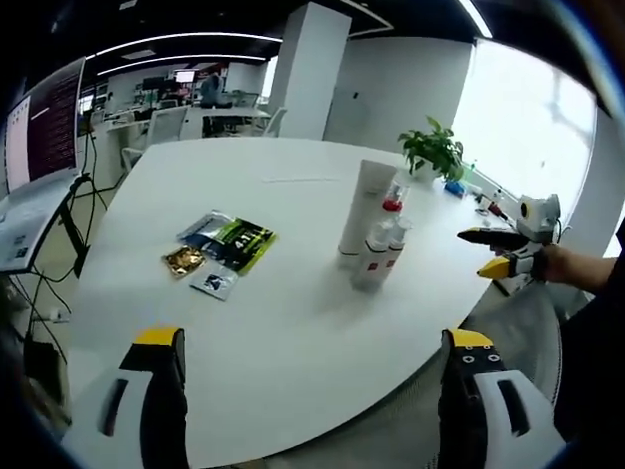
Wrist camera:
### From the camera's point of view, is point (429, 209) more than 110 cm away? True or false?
False.

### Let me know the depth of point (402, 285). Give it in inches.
14.0 in from the camera.

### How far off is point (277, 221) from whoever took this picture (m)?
Close to 0.436 m.

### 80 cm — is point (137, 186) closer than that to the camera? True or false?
True.

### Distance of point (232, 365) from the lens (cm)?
I'd say 19.6 cm.

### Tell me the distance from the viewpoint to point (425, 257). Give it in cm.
About 44.2 cm.

